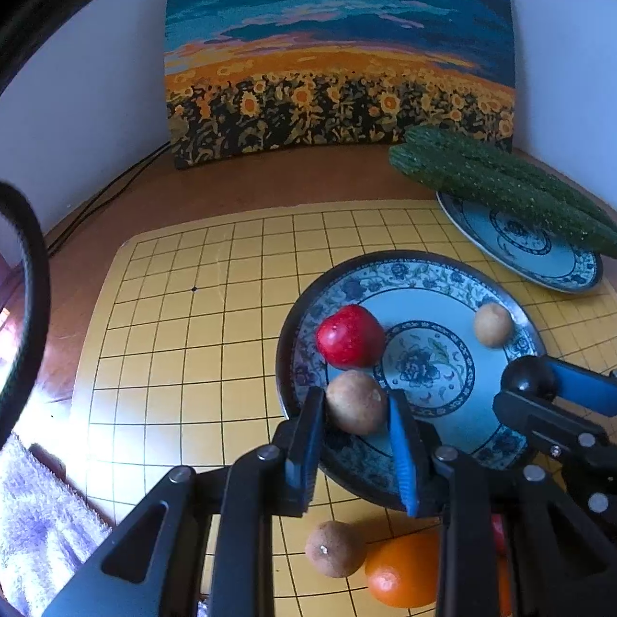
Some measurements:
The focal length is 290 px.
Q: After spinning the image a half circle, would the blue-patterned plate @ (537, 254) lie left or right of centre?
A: left
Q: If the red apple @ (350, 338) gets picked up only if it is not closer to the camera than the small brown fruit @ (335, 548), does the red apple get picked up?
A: yes
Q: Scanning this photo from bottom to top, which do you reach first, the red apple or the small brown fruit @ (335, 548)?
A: the small brown fruit
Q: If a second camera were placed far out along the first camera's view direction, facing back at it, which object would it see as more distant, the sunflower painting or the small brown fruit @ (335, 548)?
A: the small brown fruit
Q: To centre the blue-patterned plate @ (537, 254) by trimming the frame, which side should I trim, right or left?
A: left
